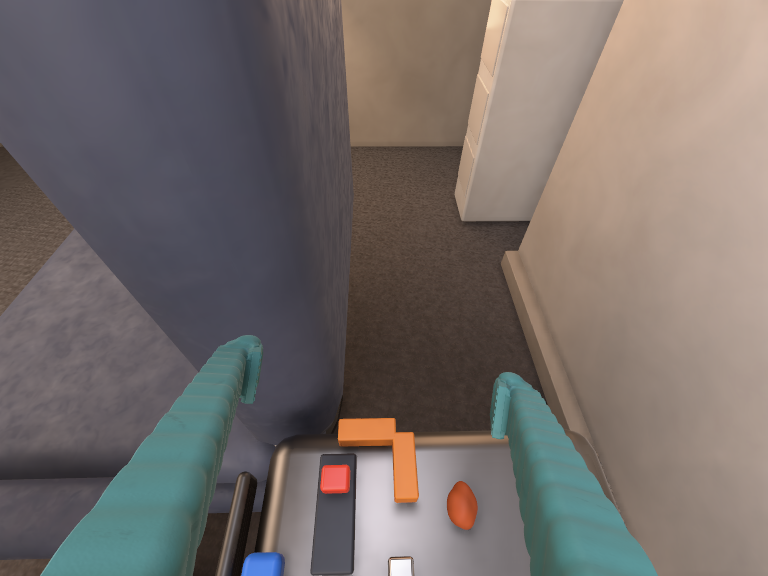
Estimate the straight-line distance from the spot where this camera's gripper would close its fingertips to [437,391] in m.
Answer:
1.51

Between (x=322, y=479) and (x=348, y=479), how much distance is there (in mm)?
33

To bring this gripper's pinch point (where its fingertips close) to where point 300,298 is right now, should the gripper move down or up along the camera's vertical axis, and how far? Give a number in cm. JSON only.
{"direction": "up", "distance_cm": 6.6}

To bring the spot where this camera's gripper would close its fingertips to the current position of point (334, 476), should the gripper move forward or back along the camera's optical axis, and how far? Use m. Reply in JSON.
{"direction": "forward", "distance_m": 0.145}

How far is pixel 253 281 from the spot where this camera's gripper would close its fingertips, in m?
0.16

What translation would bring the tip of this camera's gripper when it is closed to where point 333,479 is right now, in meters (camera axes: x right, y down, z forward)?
(-0.057, 0.162, 0.143)

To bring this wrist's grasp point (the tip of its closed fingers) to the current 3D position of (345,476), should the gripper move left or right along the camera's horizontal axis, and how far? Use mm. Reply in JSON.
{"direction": "left", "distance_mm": 43}

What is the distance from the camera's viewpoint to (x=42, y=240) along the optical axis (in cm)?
238.2

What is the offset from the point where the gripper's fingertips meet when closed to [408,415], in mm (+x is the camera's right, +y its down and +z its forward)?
(122, 523, 1344)

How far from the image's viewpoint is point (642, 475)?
1186mm

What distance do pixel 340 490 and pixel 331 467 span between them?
2.9 cm

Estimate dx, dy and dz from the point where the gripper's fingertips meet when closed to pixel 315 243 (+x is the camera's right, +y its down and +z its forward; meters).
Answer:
(-0.079, -0.134, 0.136)

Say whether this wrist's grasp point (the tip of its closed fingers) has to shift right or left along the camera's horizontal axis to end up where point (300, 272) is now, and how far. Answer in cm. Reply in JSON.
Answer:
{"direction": "left", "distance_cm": 8.9}

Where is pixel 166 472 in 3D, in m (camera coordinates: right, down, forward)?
(-0.057, 0.049, 0.091)

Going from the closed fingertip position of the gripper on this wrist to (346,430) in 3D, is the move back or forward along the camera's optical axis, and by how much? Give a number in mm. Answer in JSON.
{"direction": "forward", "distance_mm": 185}

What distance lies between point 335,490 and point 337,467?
0.084 feet

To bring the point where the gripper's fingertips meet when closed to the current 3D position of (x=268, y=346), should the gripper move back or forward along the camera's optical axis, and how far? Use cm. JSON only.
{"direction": "forward", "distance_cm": 12.7}

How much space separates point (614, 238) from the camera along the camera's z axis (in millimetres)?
1312

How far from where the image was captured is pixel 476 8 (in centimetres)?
249.6

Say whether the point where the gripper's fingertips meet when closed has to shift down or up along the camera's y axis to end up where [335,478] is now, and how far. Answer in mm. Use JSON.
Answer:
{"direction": "down", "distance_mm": 161}
